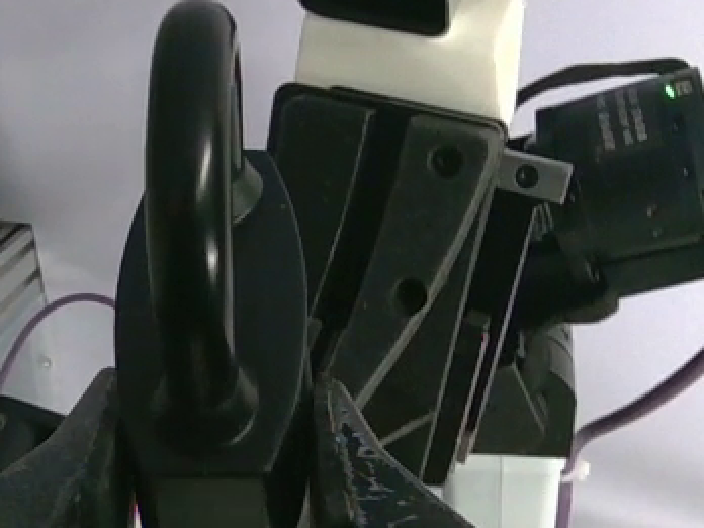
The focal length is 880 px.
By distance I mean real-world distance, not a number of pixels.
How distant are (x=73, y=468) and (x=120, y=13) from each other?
0.638 meters

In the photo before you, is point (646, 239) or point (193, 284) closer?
point (193, 284)

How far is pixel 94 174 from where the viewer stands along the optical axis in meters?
0.741

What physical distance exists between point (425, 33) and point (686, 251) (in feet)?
0.398

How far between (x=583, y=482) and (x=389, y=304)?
2.173 feet

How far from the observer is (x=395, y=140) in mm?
216

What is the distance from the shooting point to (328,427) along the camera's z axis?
0.115 metres

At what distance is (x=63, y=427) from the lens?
111 millimetres

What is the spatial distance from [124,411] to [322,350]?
3.79 inches

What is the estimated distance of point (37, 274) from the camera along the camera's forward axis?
78.9 cm

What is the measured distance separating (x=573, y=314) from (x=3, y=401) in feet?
1.172

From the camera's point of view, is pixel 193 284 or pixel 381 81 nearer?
pixel 193 284

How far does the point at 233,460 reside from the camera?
0.108m

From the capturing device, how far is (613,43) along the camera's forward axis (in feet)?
2.124

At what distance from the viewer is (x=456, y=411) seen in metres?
0.234

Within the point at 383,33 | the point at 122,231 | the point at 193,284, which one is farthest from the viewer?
the point at 122,231

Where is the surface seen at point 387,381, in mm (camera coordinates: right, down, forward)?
(8, 30, 220)

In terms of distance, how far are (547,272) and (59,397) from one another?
66.0 cm

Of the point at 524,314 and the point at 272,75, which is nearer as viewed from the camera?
the point at 524,314

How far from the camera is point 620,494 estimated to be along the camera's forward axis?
31.83 inches

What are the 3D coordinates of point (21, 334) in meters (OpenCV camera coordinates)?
(-0.279, 0.060, 0.713)

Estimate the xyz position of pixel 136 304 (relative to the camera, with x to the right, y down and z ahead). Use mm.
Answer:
(-29, 5, 116)

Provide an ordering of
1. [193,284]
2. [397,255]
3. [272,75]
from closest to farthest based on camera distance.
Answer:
1. [193,284]
2. [397,255]
3. [272,75]
